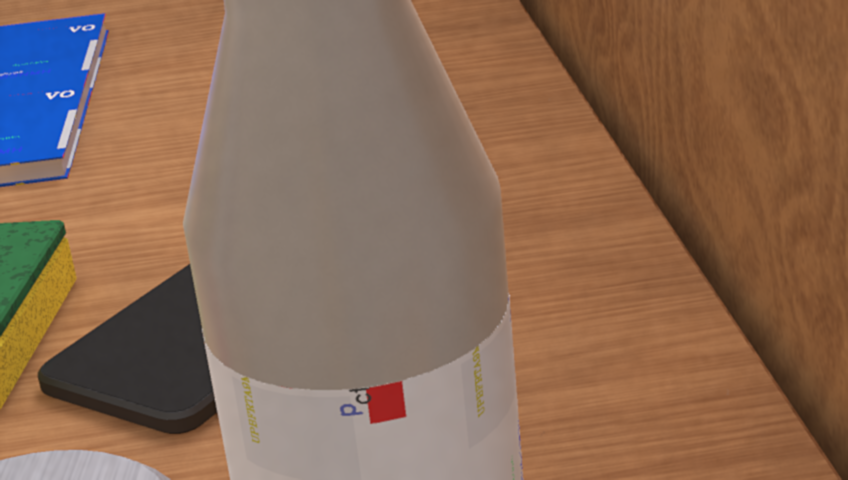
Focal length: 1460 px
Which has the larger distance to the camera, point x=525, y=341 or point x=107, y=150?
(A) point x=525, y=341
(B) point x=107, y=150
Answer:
(B)
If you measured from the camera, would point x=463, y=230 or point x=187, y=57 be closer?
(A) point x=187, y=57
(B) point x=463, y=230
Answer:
(B)
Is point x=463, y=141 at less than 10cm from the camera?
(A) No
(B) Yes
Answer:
(A)
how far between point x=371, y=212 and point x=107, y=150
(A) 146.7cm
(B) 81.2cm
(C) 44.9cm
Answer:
(C)
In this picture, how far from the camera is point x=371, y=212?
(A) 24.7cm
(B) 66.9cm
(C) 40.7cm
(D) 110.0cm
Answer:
(A)
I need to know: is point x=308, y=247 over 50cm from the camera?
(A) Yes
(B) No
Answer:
(B)
